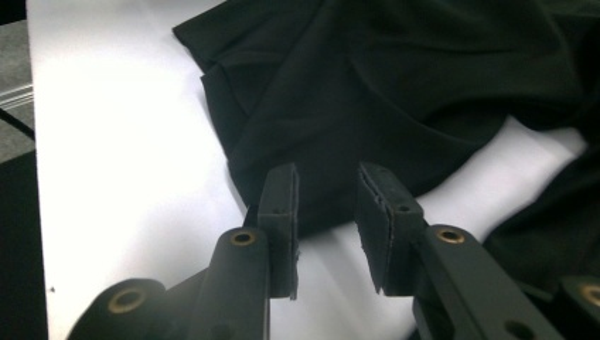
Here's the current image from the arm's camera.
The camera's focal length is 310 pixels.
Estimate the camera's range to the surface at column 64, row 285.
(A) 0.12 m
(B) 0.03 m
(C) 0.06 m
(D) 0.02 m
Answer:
A
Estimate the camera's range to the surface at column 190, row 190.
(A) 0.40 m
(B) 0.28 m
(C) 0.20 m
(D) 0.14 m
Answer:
D
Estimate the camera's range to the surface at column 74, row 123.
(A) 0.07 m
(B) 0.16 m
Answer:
B
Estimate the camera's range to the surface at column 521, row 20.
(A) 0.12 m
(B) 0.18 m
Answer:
B
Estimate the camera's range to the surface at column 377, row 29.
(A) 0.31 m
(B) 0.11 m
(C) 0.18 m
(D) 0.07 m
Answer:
C
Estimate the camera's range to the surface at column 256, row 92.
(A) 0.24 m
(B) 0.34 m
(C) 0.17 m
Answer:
C
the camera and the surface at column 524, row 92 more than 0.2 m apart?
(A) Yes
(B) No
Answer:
B
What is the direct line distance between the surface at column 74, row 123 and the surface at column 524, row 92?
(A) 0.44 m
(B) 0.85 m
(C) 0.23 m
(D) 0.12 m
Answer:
C
